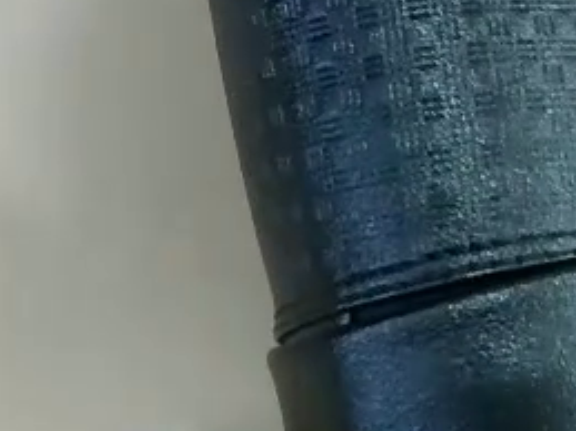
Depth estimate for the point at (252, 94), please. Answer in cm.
10.3 cm
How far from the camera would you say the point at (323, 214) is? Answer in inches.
3.8 in
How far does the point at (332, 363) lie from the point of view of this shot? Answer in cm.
9.1 cm
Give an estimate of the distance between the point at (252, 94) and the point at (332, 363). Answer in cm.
3.6 cm
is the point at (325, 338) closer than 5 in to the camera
yes
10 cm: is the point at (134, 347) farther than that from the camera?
yes
